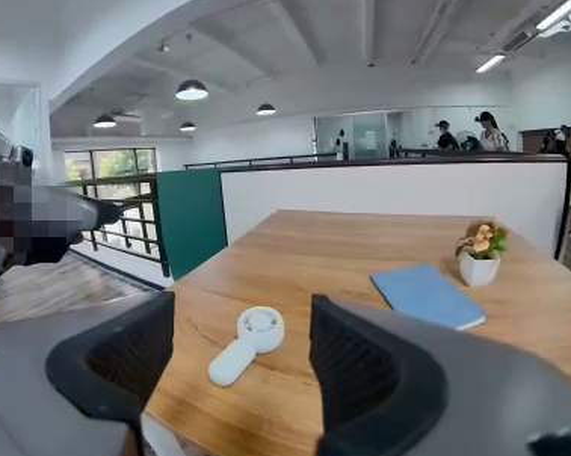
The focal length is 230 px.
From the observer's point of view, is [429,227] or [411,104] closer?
[429,227]

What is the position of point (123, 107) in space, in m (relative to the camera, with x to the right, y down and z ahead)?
(-3.799, -2.736, 4.008)

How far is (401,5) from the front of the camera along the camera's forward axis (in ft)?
8.626

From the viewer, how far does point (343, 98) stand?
208.74 inches

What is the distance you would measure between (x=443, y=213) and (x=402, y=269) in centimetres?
61.3

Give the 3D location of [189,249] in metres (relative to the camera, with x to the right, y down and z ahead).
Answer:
(-0.682, 0.175, 1.560)

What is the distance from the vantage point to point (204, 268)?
60.6cm

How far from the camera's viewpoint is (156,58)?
10.121 ft

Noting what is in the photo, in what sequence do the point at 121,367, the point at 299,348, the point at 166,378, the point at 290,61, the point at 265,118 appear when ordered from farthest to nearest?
the point at 265,118
the point at 290,61
the point at 299,348
the point at 166,378
the point at 121,367

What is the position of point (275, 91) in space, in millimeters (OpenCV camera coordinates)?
(-176, -3680, 5464)

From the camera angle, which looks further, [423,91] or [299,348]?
[423,91]

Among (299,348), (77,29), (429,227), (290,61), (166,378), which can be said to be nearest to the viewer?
(166,378)

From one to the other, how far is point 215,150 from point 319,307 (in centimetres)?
611.9

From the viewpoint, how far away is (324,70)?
5.137 metres

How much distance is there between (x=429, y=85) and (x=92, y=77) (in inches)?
268.42

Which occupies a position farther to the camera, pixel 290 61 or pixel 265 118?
pixel 265 118

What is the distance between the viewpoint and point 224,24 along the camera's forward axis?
2.859 m

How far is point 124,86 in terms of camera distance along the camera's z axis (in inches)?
149.29

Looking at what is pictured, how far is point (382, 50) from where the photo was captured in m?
4.290

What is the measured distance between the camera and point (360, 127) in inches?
219.29

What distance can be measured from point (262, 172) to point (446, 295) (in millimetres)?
966

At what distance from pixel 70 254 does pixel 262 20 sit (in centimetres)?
489.1

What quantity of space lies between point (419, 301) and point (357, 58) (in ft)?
20.747
